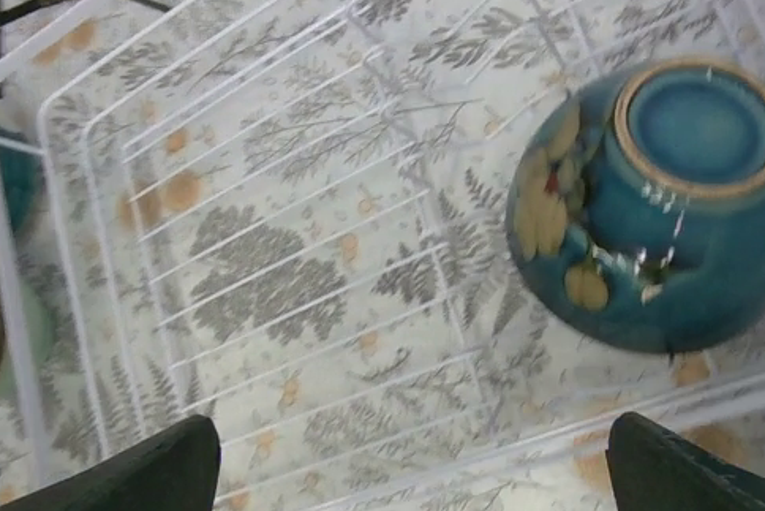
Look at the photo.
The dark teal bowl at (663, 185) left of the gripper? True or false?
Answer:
false
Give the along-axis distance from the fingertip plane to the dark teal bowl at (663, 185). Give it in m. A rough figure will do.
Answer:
about 0.11 metres
